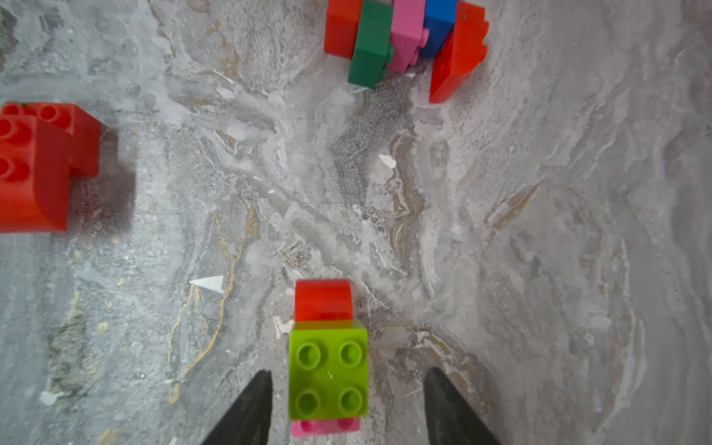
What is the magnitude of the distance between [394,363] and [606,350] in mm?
152

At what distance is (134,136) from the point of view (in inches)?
6.41

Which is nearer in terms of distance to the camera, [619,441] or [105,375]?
[105,375]

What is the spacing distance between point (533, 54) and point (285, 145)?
0.199 meters

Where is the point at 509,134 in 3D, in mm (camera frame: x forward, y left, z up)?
(204, -111, 59)

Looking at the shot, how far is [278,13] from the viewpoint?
0.615 ft

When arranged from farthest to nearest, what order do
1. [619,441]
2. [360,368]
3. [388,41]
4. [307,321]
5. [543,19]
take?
[543,19], [619,441], [388,41], [307,321], [360,368]

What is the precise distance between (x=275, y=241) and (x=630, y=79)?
30.0 cm

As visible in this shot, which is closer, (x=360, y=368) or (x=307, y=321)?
(x=360, y=368)

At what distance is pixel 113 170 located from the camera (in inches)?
6.24

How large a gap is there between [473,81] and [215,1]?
182mm

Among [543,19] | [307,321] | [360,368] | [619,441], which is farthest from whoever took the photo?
[543,19]

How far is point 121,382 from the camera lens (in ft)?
0.477

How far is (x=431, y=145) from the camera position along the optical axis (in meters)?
0.193

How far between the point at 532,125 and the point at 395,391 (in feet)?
0.648

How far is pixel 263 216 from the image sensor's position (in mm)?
168

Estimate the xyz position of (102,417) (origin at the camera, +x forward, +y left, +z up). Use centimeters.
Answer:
(14.2, 13.4, -9.6)

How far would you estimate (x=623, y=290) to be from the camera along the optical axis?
201 millimetres

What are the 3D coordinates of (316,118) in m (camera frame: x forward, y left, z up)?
(0.182, 0.026, 0.063)

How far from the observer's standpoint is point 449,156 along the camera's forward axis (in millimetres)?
194

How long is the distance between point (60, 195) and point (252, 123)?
3.94 inches

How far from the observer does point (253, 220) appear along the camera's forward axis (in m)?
0.167

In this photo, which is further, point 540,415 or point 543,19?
point 543,19
